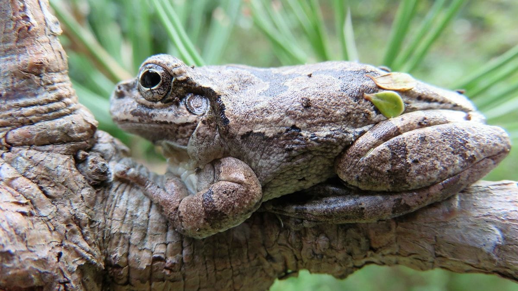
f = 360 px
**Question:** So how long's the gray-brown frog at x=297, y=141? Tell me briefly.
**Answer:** Around 4.3 cm long.

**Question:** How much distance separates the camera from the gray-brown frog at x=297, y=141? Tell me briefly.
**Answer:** Close to 3.9 cm.

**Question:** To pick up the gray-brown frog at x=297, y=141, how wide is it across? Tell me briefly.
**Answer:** Just about 1.6 cm.

